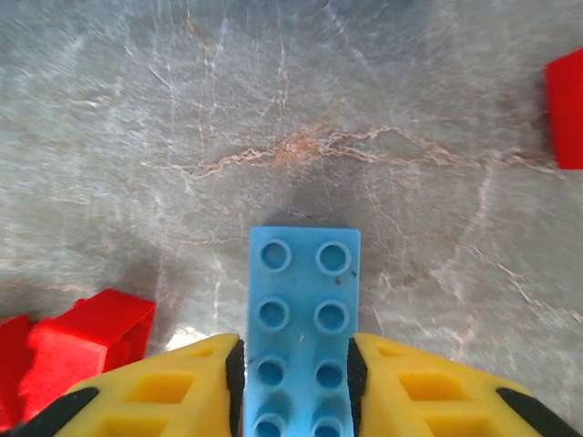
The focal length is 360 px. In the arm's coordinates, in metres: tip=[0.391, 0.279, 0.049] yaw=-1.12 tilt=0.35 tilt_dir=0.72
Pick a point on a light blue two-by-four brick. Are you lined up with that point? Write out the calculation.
Light blue two-by-four brick: pixel (302, 309)
Spot straight below the gripper: (300, 327)
Gap right in the image ≈ 0.000 m
Gap up in the image ≈ 0.005 m
Image right, in the arm's axes = (cos(yaw), sin(yaw)) = (cos(-1.12), sin(-1.12)) = (0.436, -0.900)
Image up, in the arm's axes = (-sin(yaw), cos(yaw)) = (0.900, 0.436)
Move = gap right × image right + gap up × image up = 0.000 × (0.436, -0.900) + 0.005 × (0.900, 0.436) = (0.005, 0.002) m
Goal = tip + move = (0.391, 0.279) + (0.005, 0.002) = (0.396, 0.281) m
Distance to move = √(0.005² + 0.002²) = 0.005 m
Lined up (within 0.02 m)? 0.005 < 0.02, so yes
